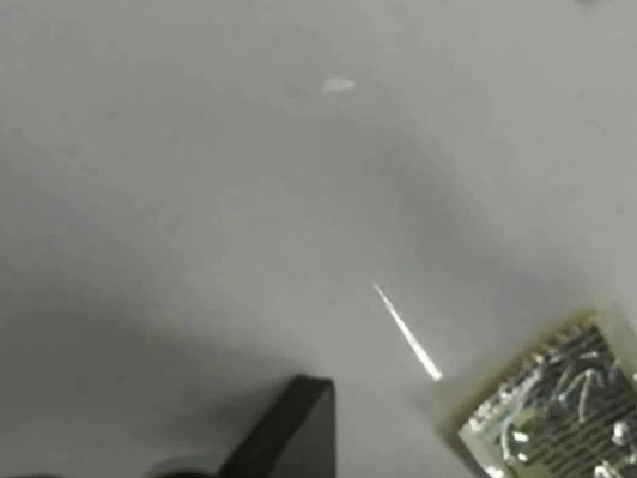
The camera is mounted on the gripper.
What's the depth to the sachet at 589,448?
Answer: 6.9 in
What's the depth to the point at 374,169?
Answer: 5.5 in
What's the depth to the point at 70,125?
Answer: 5.0 in
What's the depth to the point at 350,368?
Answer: 6.1 in
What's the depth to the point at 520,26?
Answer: 5.4 in
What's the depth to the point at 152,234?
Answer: 5.3 in
